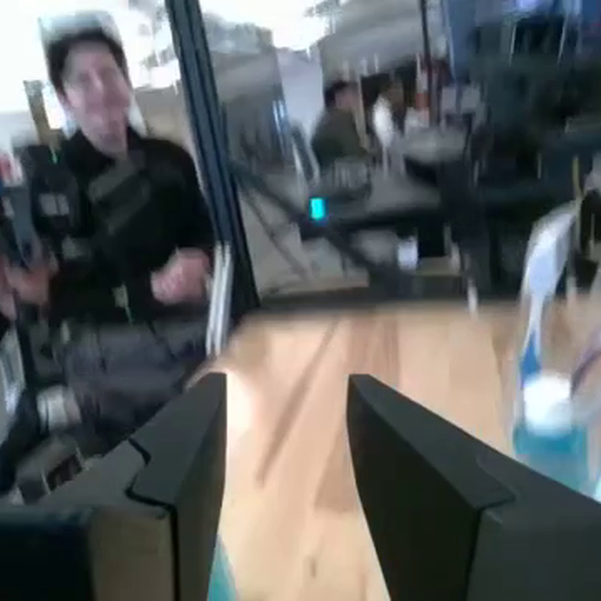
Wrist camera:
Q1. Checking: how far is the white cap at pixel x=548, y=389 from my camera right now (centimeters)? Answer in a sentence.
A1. The white cap at pixel x=548, y=389 has a depth from the camera of 28.4 centimeters.

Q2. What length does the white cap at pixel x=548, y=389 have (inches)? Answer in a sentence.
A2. Tip to tip, the white cap at pixel x=548, y=389 measures about 1.2 inches.

